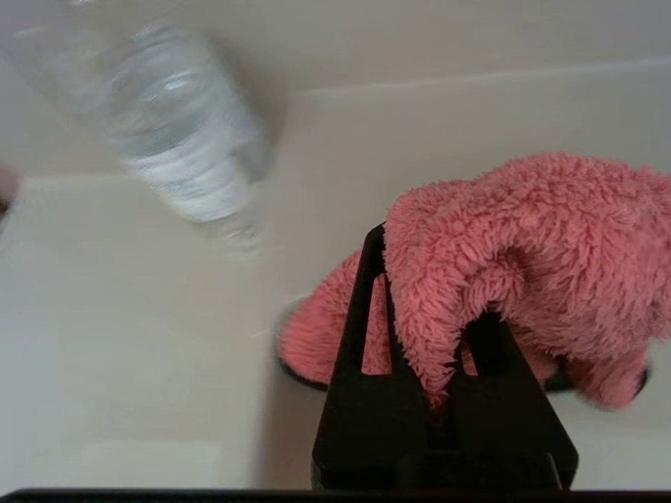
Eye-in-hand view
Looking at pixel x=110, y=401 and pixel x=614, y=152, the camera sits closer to pixel x=614, y=152.
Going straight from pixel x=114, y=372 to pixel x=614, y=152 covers twelve inches.
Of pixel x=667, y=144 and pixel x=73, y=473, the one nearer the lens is pixel x=667, y=144.
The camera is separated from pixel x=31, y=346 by twelve inches.
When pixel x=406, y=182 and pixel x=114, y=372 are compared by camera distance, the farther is pixel x=114, y=372.
